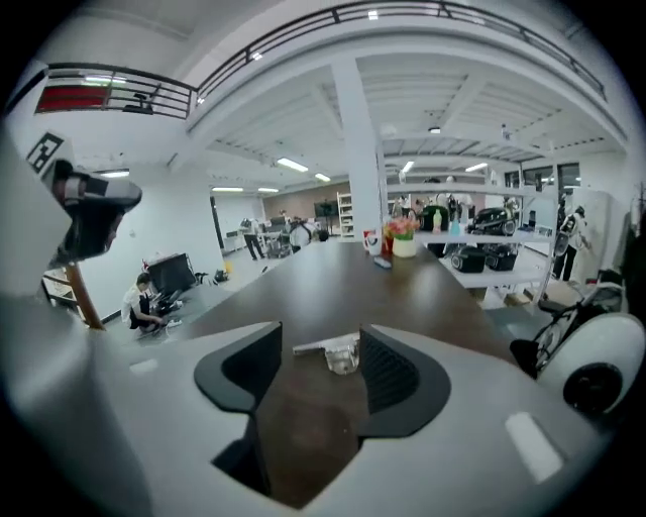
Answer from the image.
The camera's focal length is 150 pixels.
<question>Estimate the real-world distance between the surface at x=302, y=183 and the surface at x=186, y=267. Measure in feet. Return JSON.</question>
<answer>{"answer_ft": 13.6}</answer>
<question>distance from the surface at x=232, y=218 to the surface at x=224, y=128? Measure in feet. Return JSON.</question>
<answer>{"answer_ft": 13.3}</answer>
<question>Any idea how far the surface at x=346, y=289 is from the surface at x=429, y=319? Measure in feet. Return JSON.</question>
<answer>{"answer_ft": 0.8}</answer>
<question>what is distance of the surface at x=346, y=289 to the camera
Measure in feet. Return JSON.</question>
<answer>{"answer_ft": 1.6}</answer>
<question>Tell me the distance between the camera and the surface at x=282, y=223. Measure in feet. Return JSON.</question>
<answer>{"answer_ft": 14.9}</answer>
<question>Would you say the surface at x=429, y=319 is behind the surface at x=232, y=218, depth-wise, from the camera's view? Return JSON.</question>
<answer>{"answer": false}</answer>
